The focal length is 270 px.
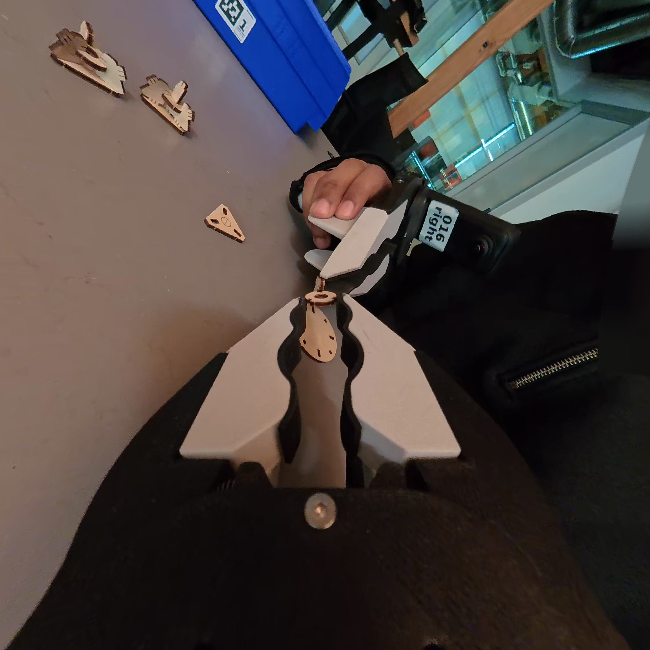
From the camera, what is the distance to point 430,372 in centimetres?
8.6

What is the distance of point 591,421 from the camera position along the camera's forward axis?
0.187m

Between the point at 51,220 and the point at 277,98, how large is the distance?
15.16 inches

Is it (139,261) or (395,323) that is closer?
(139,261)

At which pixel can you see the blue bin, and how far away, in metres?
[281, 60], 0.348 metres

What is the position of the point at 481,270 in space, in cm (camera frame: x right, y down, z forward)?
(13.7, -4.8, 23.9)

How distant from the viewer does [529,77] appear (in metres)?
3.752

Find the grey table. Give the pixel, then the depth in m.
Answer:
[105, 281], 0.116 m

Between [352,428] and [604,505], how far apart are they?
0.198 meters

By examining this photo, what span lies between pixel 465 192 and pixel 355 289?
4.139 meters

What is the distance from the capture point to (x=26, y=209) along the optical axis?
0.343 feet

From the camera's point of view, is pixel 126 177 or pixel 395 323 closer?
pixel 126 177

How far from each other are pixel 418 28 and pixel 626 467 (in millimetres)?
1740

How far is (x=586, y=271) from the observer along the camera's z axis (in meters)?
0.250

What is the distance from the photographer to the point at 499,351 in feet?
0.800

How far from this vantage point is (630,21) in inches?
86.29

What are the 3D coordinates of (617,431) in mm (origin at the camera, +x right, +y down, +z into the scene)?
(191, 70, 178)

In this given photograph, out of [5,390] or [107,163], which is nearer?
[5,390]

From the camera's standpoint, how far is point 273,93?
375 millimetres

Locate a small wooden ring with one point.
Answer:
(319, 297)
